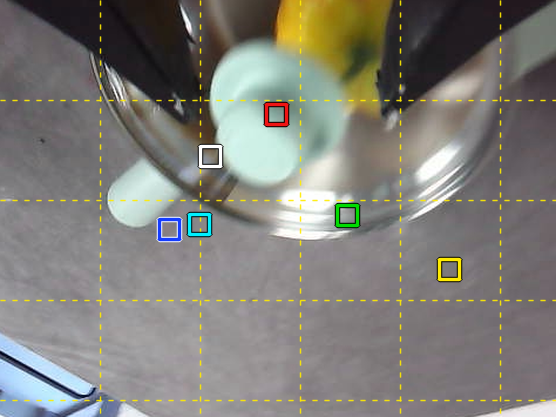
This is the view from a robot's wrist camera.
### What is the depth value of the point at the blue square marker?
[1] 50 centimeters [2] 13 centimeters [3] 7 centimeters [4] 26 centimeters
[1]

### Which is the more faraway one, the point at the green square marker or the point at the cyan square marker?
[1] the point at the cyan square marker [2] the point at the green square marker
[1]

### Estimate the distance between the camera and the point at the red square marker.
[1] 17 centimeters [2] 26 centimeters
[1]

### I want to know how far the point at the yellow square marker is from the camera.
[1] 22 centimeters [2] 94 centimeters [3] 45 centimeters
[3]

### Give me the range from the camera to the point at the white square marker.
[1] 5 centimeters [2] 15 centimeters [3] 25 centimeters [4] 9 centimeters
[3]

